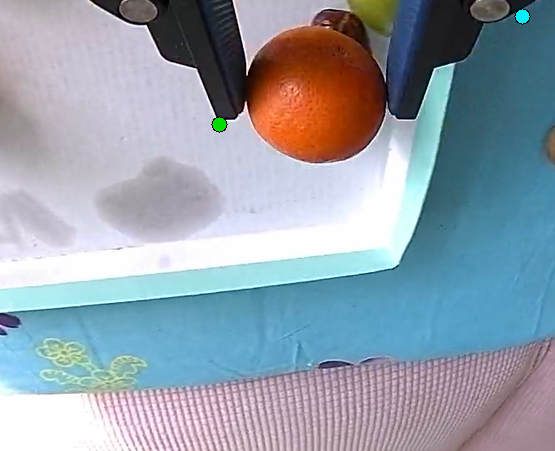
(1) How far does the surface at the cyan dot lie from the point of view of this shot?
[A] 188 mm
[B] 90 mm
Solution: A
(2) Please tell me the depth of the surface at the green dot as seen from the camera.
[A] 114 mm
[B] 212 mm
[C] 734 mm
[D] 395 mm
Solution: B
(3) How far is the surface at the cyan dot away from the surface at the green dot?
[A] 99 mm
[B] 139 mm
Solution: B
